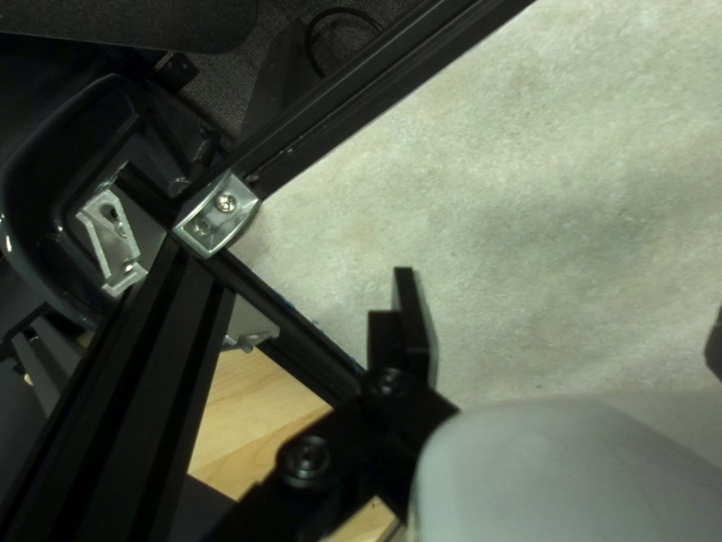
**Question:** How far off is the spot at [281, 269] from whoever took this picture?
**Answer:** 0.253 m.

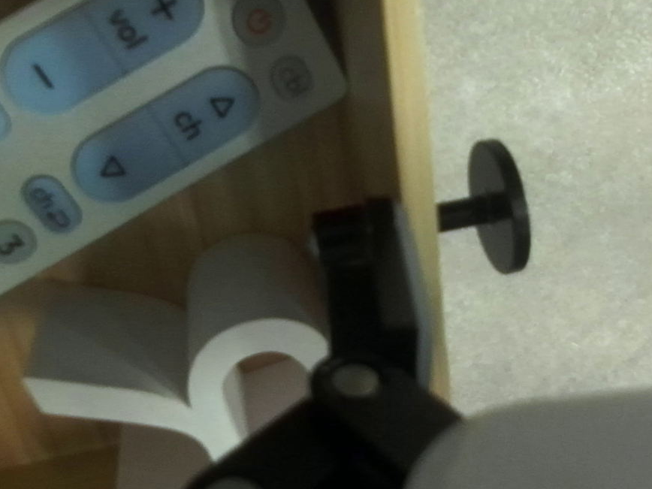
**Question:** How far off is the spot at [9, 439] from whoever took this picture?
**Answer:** 0.221 m.

